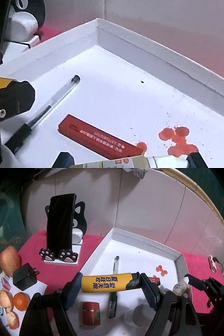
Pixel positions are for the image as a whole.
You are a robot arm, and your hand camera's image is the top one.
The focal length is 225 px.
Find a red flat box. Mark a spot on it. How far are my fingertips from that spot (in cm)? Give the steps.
Where the fingertips would meet: at (131, 158), depth: about 12.9 cm
Red flat box: at (101, 137), depth: about 18.7 cm
Ahead = object depth - fingertip depth = 18.7 - 12.9 = 5.8 cm
Right of the fingertips: about -2.5 cm
Down from the fingertips: about -0.2 cm
Total distance = sqrt(ahead^2 + right^2 + down^2) = sqrt(5.8^2 + (-2.5)^2 + (-0.2)^2) = 6.3 cm
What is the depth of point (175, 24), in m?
0.252
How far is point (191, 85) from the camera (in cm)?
24.1
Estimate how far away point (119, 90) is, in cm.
24.8
